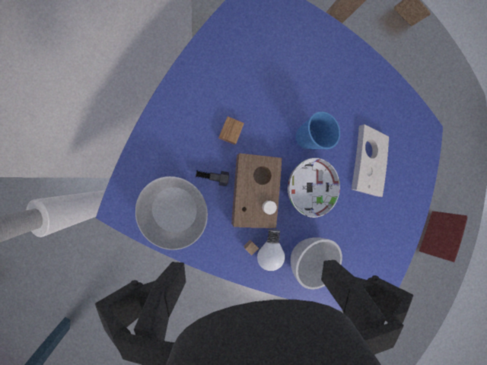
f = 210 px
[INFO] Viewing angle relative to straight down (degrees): 11
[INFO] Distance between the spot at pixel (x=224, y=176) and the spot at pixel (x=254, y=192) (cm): 7
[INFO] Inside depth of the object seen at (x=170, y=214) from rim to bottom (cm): 5
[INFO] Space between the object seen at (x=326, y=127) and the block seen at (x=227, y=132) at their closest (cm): 12
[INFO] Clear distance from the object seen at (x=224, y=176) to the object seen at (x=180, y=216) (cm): 2
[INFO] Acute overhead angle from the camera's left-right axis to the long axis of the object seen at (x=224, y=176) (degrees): 10
